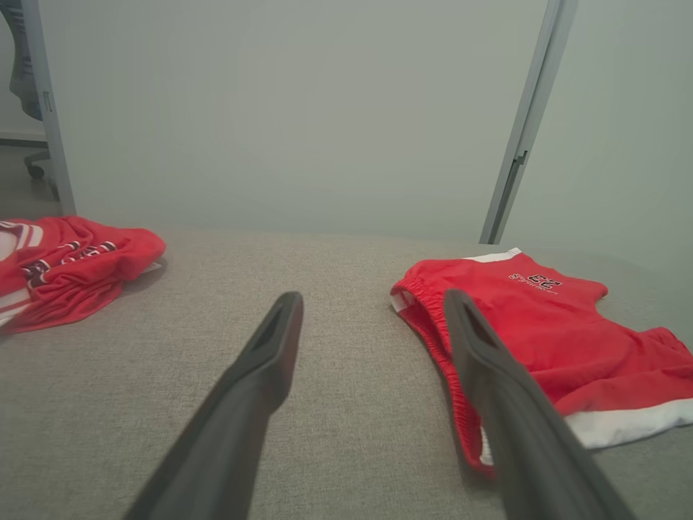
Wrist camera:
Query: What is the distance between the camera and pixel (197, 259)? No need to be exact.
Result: Roughly 42 centimeters.
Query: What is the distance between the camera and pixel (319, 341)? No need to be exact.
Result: Roughly 31 centimeters.
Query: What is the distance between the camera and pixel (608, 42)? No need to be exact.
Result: Roughly 74 centimeters.
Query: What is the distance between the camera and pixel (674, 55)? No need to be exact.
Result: Roughly 75 centimeters.
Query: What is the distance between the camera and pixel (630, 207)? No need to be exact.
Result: Roughly 93 centimeters.
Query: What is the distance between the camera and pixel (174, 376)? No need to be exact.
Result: Roughly 26 centimeters.
